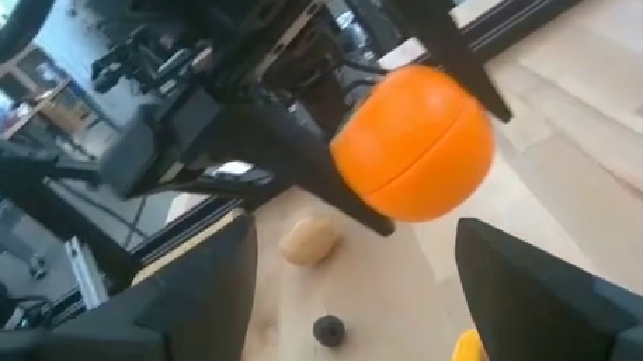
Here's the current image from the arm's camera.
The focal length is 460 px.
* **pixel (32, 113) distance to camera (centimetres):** 416
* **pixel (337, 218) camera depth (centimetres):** 46
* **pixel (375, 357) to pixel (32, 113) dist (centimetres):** 477
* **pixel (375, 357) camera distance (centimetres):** 32
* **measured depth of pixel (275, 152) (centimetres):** 17
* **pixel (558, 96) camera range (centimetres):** 39
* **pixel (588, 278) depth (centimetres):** 7
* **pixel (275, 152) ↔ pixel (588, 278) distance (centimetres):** 12
